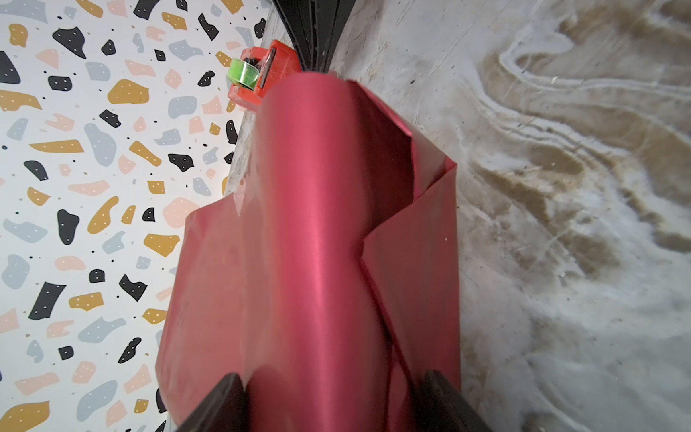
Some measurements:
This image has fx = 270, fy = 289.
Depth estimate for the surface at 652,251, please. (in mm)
83 millimetres

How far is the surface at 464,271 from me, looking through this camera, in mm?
123 millimetres

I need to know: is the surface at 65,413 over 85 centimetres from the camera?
No

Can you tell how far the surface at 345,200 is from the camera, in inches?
3.0 inches

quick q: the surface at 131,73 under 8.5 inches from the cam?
No

